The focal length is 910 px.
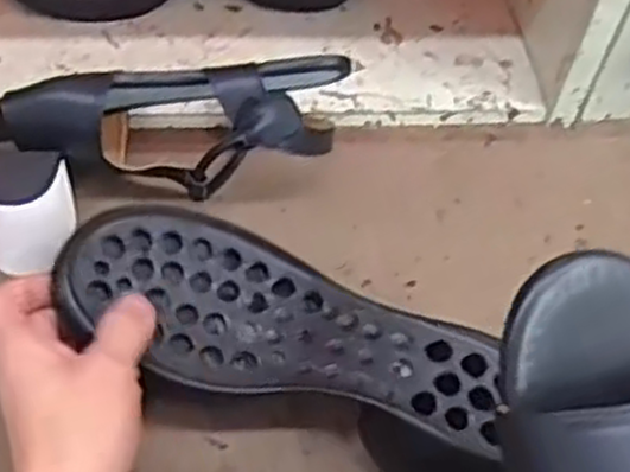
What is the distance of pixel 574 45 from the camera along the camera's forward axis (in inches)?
23.76

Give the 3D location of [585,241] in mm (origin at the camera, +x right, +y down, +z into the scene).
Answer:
(163, 4, 581)

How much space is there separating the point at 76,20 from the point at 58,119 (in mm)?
178

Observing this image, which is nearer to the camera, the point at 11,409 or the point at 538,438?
the point at 538,438

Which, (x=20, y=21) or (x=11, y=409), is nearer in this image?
(x=11, y=409)

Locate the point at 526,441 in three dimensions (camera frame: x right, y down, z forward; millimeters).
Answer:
(62, 61, 278)

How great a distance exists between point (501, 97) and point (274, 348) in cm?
28.1

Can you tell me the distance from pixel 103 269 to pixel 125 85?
0.379 feet

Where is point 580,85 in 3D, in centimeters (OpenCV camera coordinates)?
(16.9, -9.5, 61.9)

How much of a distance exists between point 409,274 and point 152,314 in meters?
0.178

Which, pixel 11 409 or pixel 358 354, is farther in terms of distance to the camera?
pixel 358 354

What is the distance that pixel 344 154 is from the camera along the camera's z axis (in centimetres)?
60.2

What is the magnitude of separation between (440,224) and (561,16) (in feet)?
0.526

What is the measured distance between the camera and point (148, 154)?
0.593 m

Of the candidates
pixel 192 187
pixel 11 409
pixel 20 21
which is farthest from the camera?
pixel 20 21

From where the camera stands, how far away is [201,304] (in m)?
0.461

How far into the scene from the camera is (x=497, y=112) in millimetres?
635

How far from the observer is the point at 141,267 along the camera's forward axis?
458 millimetres

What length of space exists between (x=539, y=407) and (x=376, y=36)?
439mm

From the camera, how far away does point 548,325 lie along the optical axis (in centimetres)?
28.6

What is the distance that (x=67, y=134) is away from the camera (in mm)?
504

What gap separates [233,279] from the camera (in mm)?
471

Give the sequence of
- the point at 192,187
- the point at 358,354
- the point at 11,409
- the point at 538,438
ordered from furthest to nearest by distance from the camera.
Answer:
the point at 192,187 → the point at 358,354 → the point at 11,409 → the point at 538,438
